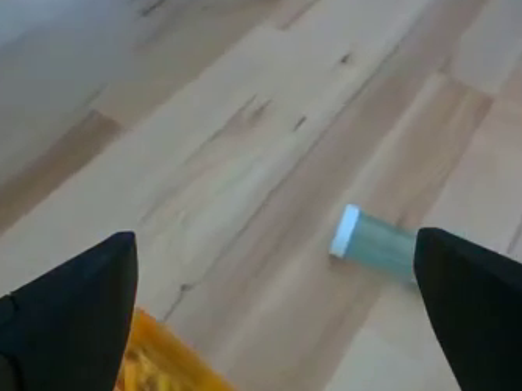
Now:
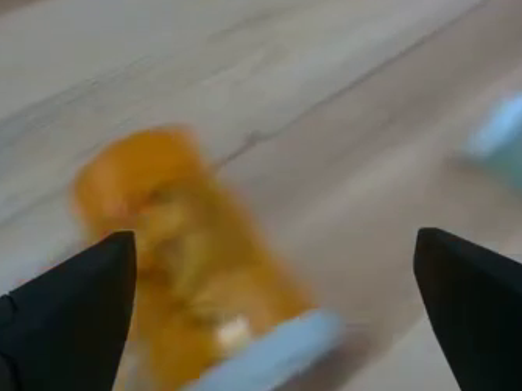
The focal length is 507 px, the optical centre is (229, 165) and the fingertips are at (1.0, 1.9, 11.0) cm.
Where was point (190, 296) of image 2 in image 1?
out of view
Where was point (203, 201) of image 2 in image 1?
[163, 351]
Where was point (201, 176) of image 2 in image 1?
[158, 333]
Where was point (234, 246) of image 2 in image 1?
[185, 378]
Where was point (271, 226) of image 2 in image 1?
[209, 352]
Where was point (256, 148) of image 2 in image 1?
[186, 297]
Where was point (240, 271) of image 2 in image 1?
out of view
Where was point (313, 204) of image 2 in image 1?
[236, 326]
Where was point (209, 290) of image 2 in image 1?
out of view
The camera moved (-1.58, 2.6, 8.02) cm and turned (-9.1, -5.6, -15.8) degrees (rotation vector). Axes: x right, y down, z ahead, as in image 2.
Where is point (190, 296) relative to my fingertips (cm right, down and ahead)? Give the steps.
Match in image 1: out of view, so can't triangulate
Depth ≈ 13.0 cm
Right of the camera = (x - centre x) · depth / focal length = (190 - 229) · 13.0 / 507 = -1.0 cm
Down from the camera = (y - centre y) · depth / focal length = (296 - 165) · 13.0 / 507 = 3.4 cm
From the fingertips = (right, down, depth) - fingertips = (-1.0, 3.4, 13.0) - (1.0, 1.9, 11.0) = (-2.0, 1.5, 2.0) cm
Would closing now pinch that exact spot? no
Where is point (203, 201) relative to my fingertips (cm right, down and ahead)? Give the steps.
Match in image 1: (163, 351)
Lens distortion: small
Corrected for the turn = (163, 351) rotated by (9.1, 5.6, 15.8) degrees = (179, 247)
Disparity in y = 247 - 201 = 46 px
Pixels from centre = 247 - 165 = 82 px
Depth = (focal length · move down - pixels from centre · move ahead) / disparity = (507 · 2.6 - 82 · 8.02) / 46 = (1318.2 - 657.64) / 46 = 660.56 / 46 = 14.4 cm
Right of the camera = (x - centre x) · depth / focal length = (203 - 229) · 14.4 / 507 = -0.7 cm
Down from the camera = (y - centre y) · depth / focal length = (201 - 165) · 14.4 / 507 = 1.0 cm
From the fingertips = (right, down, depth) - fingertips = (-0.7, 1.0, 14.4) - (1.0, 1.9, 11.0) = (-1.7, -0.9, 3.4) cm
Would closing now pinch that exact spot? no
